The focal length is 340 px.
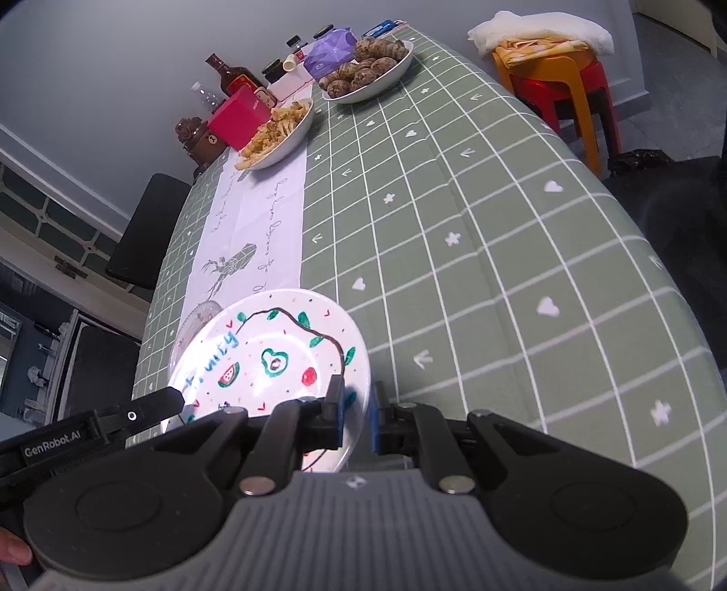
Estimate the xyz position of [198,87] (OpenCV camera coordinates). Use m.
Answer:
(-0.473, -0.648, 0.770)

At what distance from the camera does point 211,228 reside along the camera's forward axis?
0.634 m

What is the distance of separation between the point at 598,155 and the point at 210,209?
1.029m

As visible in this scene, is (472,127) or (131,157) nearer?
(472,127)

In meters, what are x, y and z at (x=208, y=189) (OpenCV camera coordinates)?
(-0.387, -0.300, 0.779)

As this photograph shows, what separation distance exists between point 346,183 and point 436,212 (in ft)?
0.520

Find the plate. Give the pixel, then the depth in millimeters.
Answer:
[273,354], 193 millimeters

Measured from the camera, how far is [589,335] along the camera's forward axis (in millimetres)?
181

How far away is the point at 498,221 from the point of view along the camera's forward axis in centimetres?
25.9

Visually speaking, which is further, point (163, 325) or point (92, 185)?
point (92, 185)

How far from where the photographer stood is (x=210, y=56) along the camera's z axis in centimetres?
69.5

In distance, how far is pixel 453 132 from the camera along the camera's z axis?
339mm

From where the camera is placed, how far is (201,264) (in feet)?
1.892

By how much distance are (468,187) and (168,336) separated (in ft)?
1.767

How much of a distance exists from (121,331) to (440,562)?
228.4 cm

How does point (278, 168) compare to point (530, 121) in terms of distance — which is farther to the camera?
point (278, 168)

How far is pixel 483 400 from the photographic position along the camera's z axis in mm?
208

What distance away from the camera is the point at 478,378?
0.712ft
